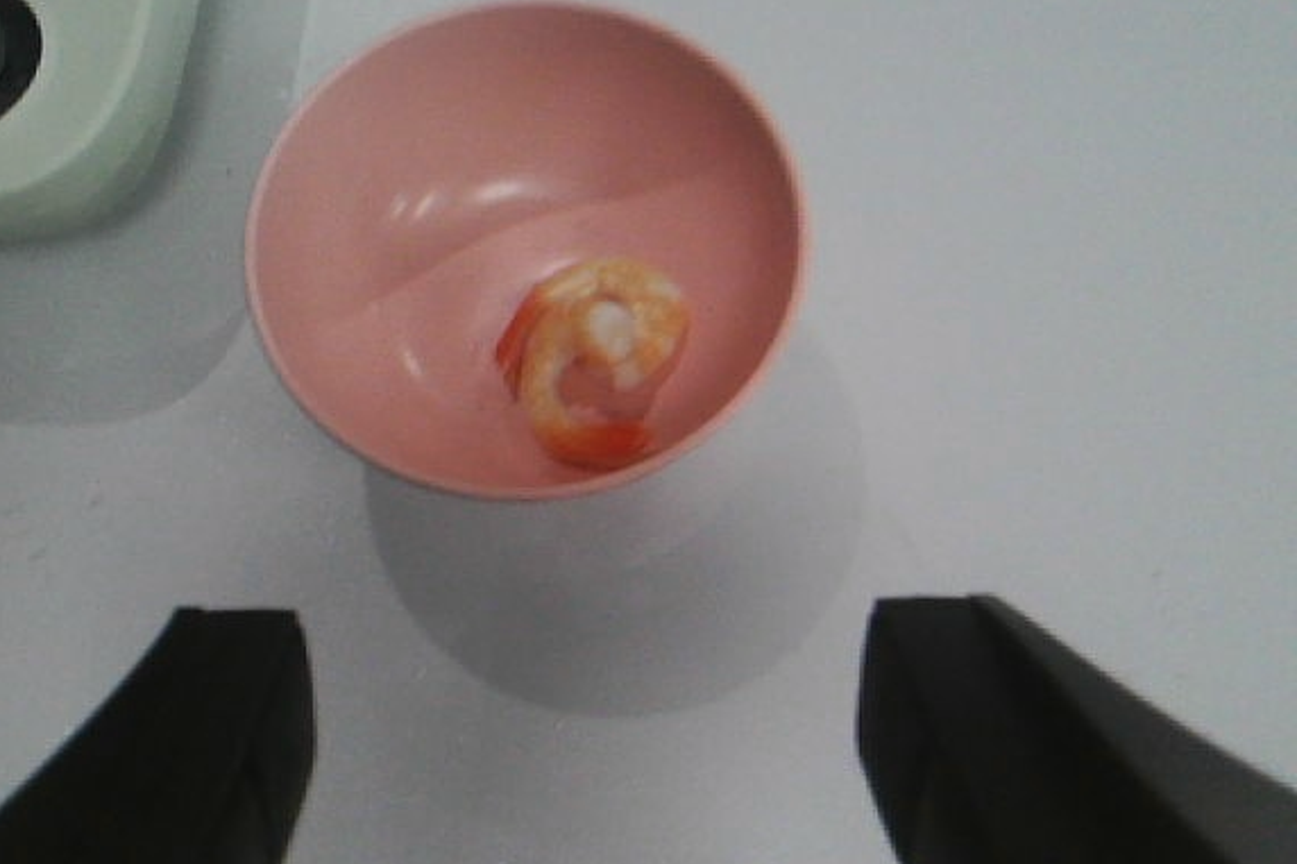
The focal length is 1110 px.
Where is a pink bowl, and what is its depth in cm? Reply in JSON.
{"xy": [509, 144], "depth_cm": 31.5}
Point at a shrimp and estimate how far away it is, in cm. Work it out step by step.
Position in the image: (604, 320)
Opposite edges: (504, 331), (660, 379)
Size in pixels = √((660 - 504)² + (379 - 331)²) = 163 px
Actual size ≈ 4.6 cm
Depth = focal length · actual size / size in pixels = 1110 · 4.6 / 163 = 31.3 cm
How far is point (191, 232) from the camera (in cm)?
34.2
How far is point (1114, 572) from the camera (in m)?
0.289
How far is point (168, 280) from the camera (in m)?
0.337
